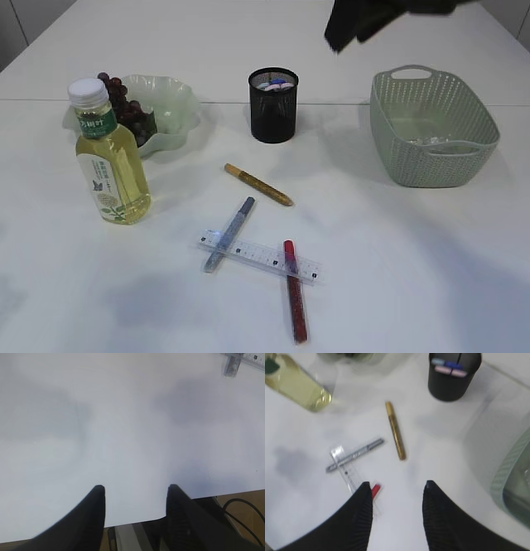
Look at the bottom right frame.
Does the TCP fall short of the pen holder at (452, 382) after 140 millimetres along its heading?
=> Yes.
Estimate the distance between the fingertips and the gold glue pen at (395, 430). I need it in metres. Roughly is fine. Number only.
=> 0.29
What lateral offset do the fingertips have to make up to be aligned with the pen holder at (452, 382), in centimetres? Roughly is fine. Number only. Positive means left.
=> -10
